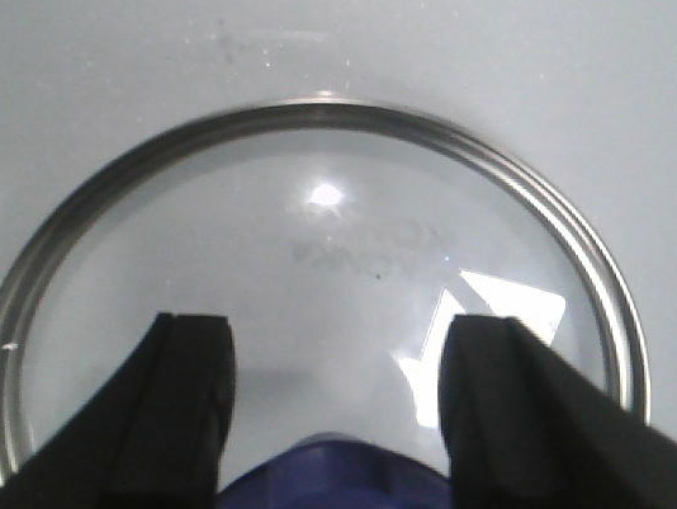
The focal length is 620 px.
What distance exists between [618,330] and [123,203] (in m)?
0.137

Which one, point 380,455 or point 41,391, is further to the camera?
point 41,391

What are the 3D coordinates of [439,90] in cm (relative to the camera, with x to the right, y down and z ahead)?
(2.5, -4.1, 15.3)

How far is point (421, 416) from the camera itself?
0.589 ft

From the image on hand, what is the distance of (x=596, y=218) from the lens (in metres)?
0.166

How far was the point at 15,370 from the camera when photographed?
0.166 meters

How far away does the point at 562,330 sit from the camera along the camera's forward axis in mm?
175

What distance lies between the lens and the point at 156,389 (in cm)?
8.8

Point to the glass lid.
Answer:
[315, 259]

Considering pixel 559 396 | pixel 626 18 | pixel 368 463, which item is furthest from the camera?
pixel 626 18

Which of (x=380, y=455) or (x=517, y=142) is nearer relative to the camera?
(x=380, y=455)

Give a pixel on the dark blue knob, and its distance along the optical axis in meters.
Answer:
(339, 502), 0.122 meters

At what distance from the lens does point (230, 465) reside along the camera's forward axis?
180 millimetres

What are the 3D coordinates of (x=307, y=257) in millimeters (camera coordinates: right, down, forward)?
(-8, 1, 164)

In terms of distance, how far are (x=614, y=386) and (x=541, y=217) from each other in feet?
0.178

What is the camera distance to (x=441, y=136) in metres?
0.155

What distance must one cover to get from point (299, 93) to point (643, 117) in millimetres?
89

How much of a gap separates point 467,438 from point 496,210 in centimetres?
8.4

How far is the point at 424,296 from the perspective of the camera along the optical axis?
169 millimetres
